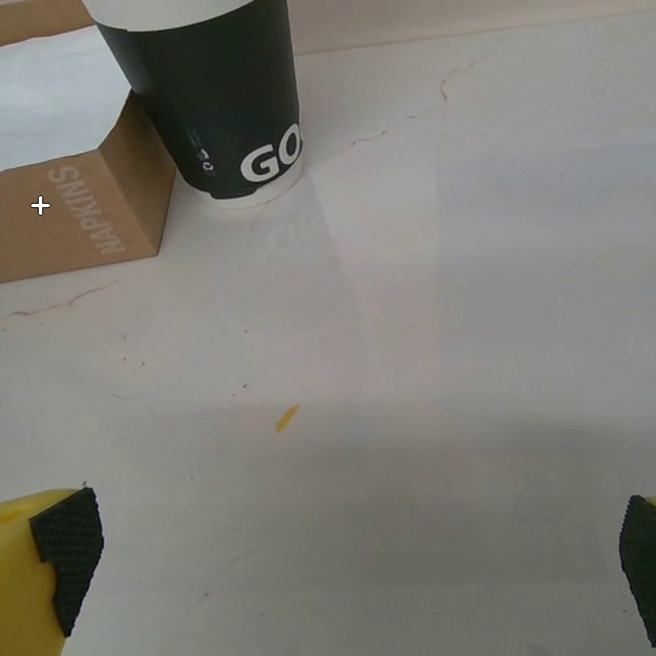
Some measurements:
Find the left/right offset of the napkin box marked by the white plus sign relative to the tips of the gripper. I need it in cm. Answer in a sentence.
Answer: The TCP must translate sideways to align with the napkin box marked by the white plus sign, by 13.8 cm left.
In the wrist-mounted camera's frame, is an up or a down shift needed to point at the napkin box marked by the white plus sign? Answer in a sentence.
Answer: As shown by the wrist cam, the gripper reaches the napkin box marked by the white plus sign in aim by moving up.
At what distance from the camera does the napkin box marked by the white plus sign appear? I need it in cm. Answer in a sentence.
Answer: From the lens, the napkin box marked by the white plus sign is about 23.0 cm away.
